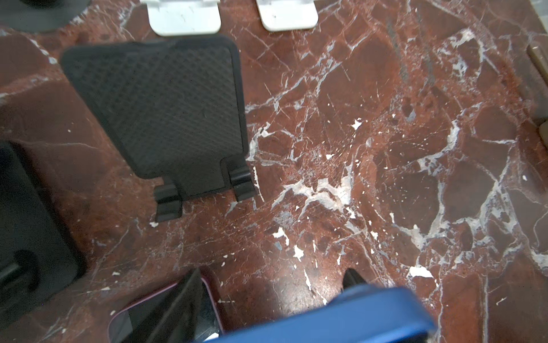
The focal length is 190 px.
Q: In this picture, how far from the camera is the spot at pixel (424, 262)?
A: Approximately 20.2 cm.
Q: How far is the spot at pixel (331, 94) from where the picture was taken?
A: Approximately 21.5 cm.
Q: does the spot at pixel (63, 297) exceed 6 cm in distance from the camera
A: Yes.
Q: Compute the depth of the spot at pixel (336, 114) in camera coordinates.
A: Approximately 21.2 cm.
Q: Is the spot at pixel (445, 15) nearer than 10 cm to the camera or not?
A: No.
